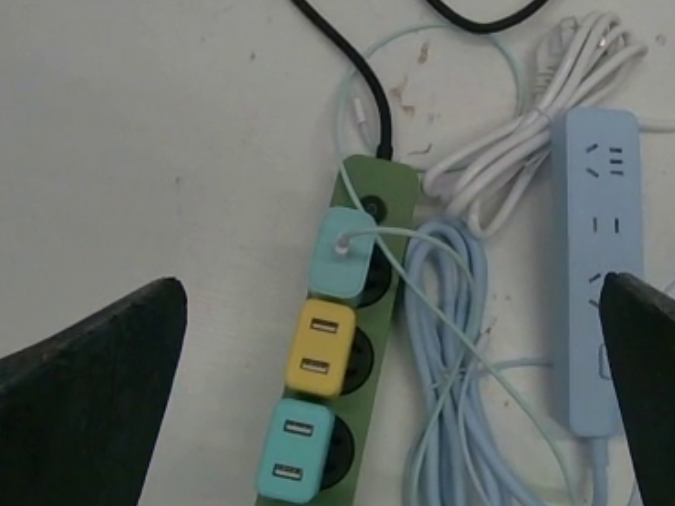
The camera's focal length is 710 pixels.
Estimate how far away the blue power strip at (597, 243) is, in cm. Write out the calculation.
True size ≈ 17.3 cm
Endpoints: (596, 110), (599, 435)
Size in the image = √((599 − 596)² + (435 − 110)²) = 325 px
Distance = focal length × true size / size in the image = 710 × 17.3 / 325 = 37.8 cm
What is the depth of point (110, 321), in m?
0.118
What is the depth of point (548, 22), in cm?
47.4
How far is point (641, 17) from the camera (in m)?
0.484
